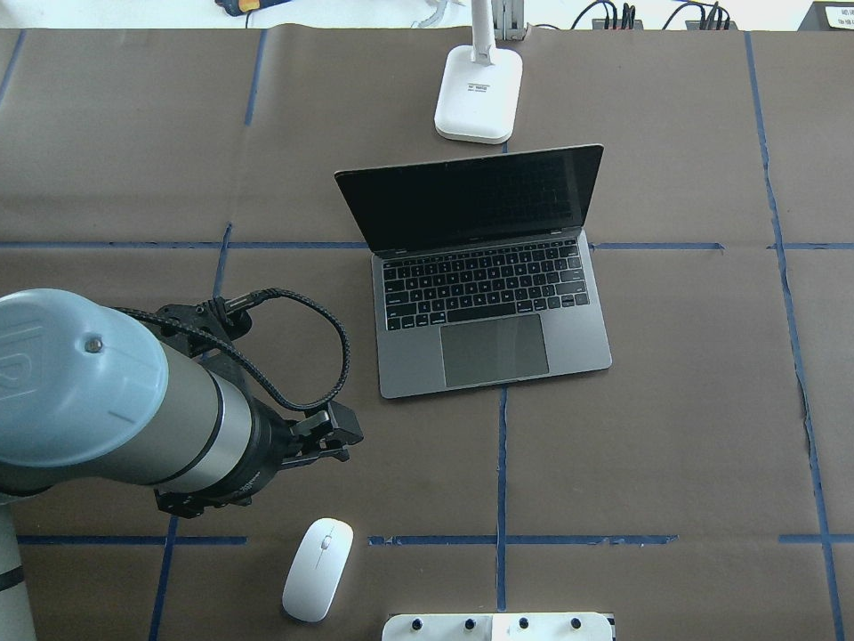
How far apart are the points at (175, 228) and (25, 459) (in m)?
0.72
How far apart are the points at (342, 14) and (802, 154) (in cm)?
87.7
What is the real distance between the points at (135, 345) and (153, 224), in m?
0.72
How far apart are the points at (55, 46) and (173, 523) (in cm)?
82.0
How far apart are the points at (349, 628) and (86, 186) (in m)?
0.74
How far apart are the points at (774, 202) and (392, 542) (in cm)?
71.8
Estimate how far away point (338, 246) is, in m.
0.89
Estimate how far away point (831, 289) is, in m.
0.88
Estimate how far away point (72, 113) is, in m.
0.98
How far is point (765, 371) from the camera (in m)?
0.83
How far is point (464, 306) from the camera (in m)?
0.85
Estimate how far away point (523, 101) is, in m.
0.99
